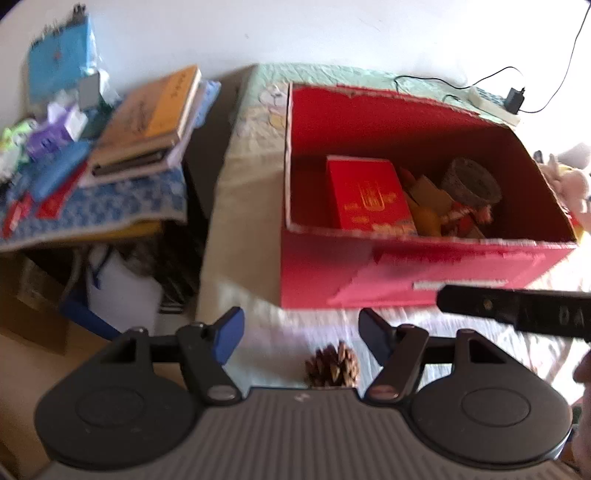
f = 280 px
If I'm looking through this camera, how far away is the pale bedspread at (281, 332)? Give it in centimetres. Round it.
That's 25 cm.
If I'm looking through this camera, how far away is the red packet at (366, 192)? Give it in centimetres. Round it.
That's 28 cm.
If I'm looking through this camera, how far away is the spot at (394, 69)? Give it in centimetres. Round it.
That's 58 cm.
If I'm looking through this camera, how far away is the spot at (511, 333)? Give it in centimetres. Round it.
That's 25 cm.
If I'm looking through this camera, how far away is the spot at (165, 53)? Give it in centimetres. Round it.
That's 49 cm.
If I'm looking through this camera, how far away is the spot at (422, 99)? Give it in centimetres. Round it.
That's 26 cm.
